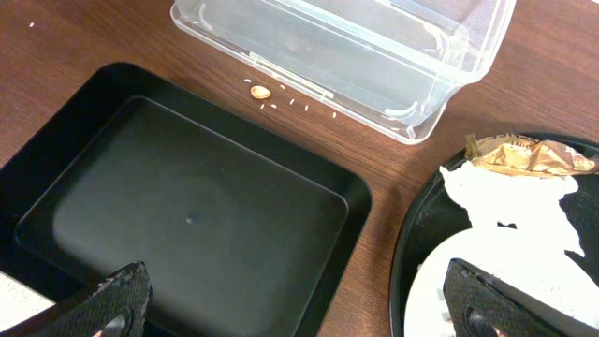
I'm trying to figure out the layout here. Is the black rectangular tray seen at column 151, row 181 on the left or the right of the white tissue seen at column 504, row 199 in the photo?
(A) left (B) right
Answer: A
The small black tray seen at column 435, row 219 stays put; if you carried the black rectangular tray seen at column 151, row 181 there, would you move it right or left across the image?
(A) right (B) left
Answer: A
